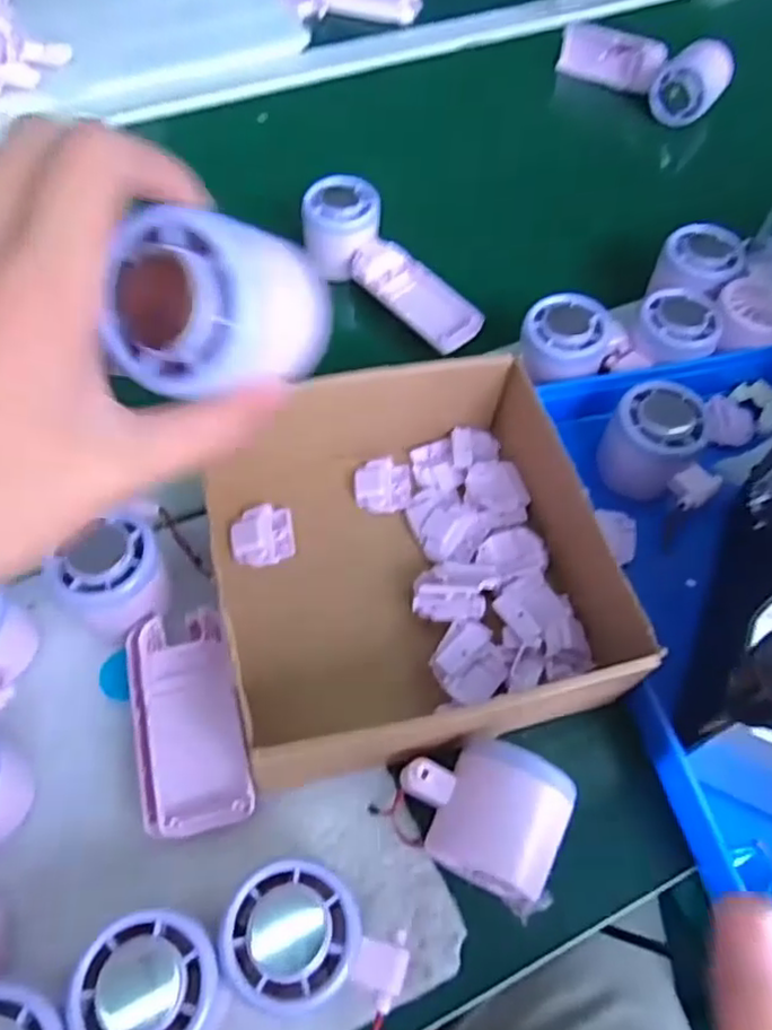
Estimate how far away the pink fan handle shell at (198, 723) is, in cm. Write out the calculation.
Edges: (158, 615), (188, 837)
Actual size ~ 11.0 cm
Size in pixels = sqrt((188 - 158)**2 + (837 - 615)**2) = 224 px
Focal length ~ 730 px
Distance from the camera = focal length * actual size / size in pixels = 730 * 11.0 / 224 = 35.8 cm
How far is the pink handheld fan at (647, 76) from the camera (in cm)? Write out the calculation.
Edges: (555, 64), (728, 87)
Actual size ~ 17.2 cm
Size in pixels = sqrt((728 - 555)**2 + (87 - 64)**2) = 175 px
Distance from the camera = focal length * actual size / size in pixels = 730 * 17.2 / 175 = 71.7 cm
